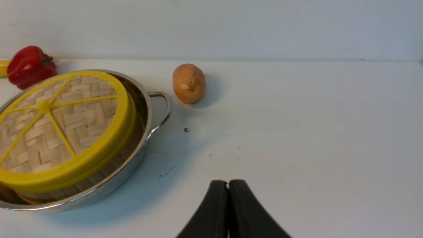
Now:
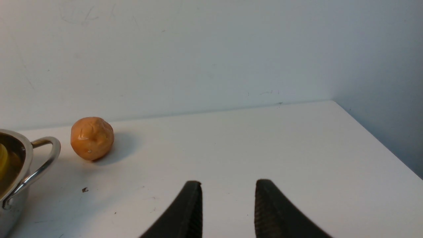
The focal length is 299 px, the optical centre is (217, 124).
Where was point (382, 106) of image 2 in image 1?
out of view
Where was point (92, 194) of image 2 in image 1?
[192, 135]
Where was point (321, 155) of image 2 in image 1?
[388, 128]
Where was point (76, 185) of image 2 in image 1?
[179, 124]
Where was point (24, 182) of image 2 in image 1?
[151, 132]
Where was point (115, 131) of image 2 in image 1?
[205, 75]
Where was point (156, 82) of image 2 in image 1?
[244, 30]
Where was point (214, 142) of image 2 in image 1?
[291, 98]
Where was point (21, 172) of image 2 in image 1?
[148, 122]
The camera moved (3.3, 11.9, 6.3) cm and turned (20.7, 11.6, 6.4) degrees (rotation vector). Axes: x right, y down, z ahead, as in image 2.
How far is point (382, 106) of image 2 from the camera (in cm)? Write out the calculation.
Match in image 1: out of view, so can't triangulate
Depth ≈ 64.5 cm
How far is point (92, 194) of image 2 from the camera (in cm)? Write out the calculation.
Match in image 1: (192, 135)
Lens distortion: small
With the camera's turn undone = (192, 135) rotated by (-20.7, -11.6, -6.4) degrees = (132, 260)
Shift in y = 260 − 194 = 66 px
Pixels from centre = 260 − 124 = 136 px
Depth = (focal length × move down − pixels from centre × move ahead) / shift = (299 × 11.9 − 136 × 6.3) / 66 = (3558.1 − 856.8) / 66 = 2701.3 / 66 = 40.9 cm
